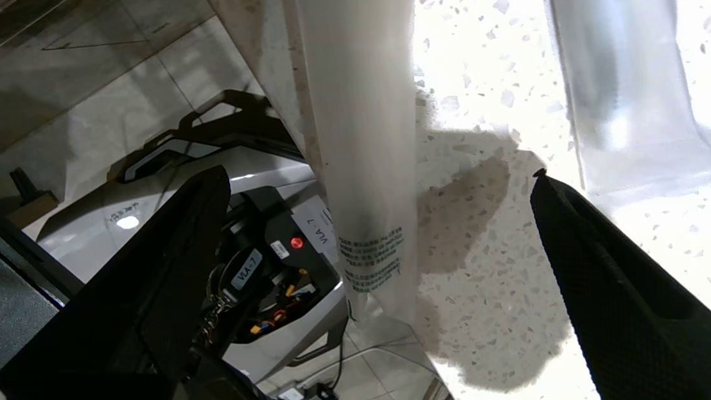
| distance the spot at pixel x=351, y=130 to the spot at pixel x=47, y=122 (inches) | 45 |
| the spot at pixel x=47, y=122 z-depth (inches) | 39 |
| the spot at pixel x=418, y=322 vs the spot at pixel x=382, y=354 nearer camera | spot at pixel x=418, y=322 |
| the spot at pixel x=702, y=316 camera range (inches) | 3 |
| measured depth of the spot at pixel x=670, y=241 (inches) | 6 |
| depth reading for the spot at pixel x=681, y=216 (inches) | 6 |
| the spot at pixel x=351, y=130 range from camera (inches) | 5 |
| est. distance the spot at pixel x=670, y=241 to the spot at pixel x=382, y=354 (inches) | 49 |
